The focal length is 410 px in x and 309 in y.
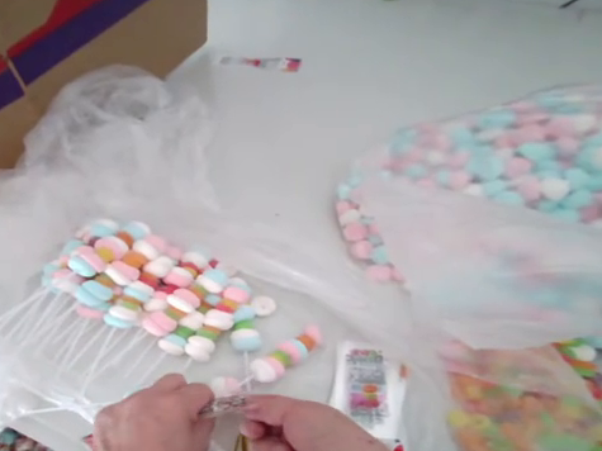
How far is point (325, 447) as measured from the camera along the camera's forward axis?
22.1 centimetres

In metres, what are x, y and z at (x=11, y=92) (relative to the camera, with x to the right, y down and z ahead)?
(-0.288, -0.176, 0.401)

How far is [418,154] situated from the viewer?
19.83 inches

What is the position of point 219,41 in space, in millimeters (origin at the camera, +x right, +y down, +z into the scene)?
(-198, -545, 1047)

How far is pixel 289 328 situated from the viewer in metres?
0.399

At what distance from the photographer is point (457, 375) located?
1.174 feet

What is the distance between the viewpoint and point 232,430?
0.960ft

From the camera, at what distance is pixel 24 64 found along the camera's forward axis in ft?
1.338

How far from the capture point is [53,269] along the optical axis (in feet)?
1.199

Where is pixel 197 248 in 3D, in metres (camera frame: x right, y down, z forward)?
(-0.102, 0.029, 0.393)

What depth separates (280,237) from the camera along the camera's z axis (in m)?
0.427

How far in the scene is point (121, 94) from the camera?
55.4 cm
